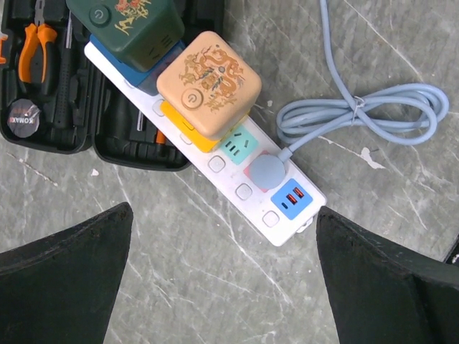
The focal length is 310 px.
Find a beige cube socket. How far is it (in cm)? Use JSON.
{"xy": [209, 84], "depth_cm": 20.8}
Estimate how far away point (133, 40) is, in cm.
20.7
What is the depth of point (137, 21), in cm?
20.5
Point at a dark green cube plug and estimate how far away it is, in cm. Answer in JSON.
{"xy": [137, 26], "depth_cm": 20.5}
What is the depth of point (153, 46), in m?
0.23
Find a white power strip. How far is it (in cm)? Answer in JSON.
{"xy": [280, 209], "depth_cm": 33.6}
